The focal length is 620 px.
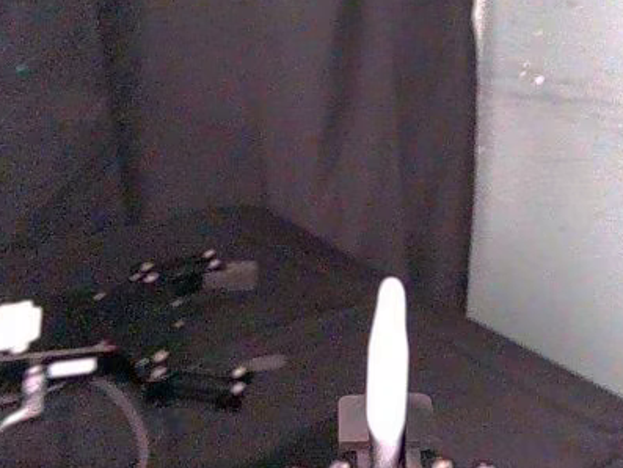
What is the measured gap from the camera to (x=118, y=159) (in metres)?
0.775

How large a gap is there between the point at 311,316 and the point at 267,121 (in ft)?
1.155

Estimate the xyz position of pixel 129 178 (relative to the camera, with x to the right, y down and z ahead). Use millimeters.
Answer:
(-232, -72, 798)

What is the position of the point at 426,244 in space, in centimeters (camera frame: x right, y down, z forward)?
(17.6, 1.4, 94.5)

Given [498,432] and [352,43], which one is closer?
[498,432]

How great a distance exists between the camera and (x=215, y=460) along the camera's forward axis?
424mm

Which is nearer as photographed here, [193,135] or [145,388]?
[145,388]

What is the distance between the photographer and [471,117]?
33.78 inches

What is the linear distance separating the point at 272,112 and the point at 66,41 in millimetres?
276

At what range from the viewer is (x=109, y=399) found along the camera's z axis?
0.483 meters

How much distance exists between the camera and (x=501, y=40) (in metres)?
0.825

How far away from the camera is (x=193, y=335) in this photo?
577 mm

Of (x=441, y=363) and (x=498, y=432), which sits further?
(x=441, y=363)

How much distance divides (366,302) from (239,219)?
0.921 ft

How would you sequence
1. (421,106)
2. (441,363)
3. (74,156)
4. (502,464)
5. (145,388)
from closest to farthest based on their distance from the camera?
1. (145,388)
2. (502,464)
3. (441,363)
4. (74,156)
5. (421,106)

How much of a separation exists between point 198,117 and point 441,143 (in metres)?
0.344

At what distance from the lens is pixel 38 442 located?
0.439 m

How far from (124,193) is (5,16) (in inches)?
9.80

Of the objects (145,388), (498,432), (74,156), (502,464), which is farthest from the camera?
(74,156)

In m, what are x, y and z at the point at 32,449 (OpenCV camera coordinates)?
(-0.186, 0.143, 0.432)

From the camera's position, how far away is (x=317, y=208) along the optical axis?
3.026 feet

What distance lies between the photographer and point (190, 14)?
2.455ft

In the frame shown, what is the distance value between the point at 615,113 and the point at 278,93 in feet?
1.418
